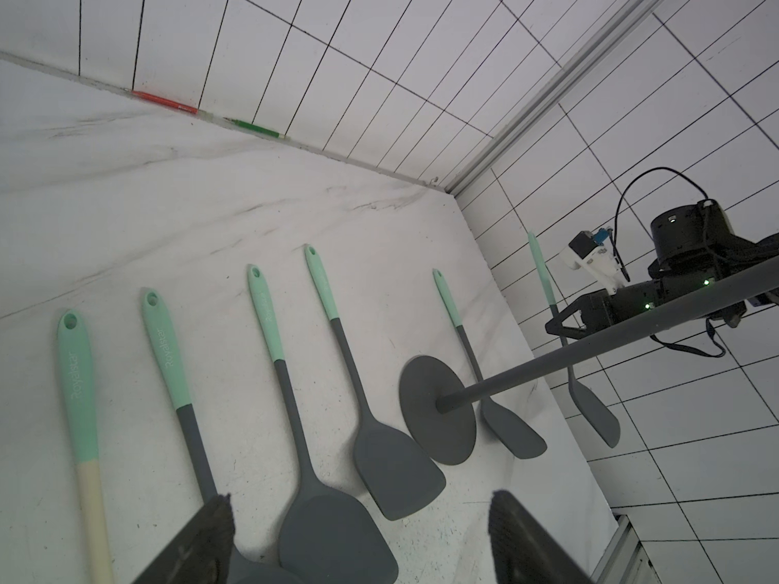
<question>Left or right of the gripper: the mint handle seen at (72, 333)? Answer in JSON.</question>
<answer>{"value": "left"}</answer>
<question>Left or right of the gripper: the spatula seen at (336, 551)? Answer in JSON.</question>
<answer>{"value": "left"}</answer>
<question>In the wrist cam view, is the spatula seen at (336, 551) up or down from where the gripper points, and by how much? Use centimetres. Answer in JSON. Count up as positive.</question>
<answer>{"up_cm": -21.7}</answer>
<question>Depth to the mint handle seen at (72, 333), please. Use centimetres. Answer in JSON.</question>
<answer>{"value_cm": 26.3}</answer>
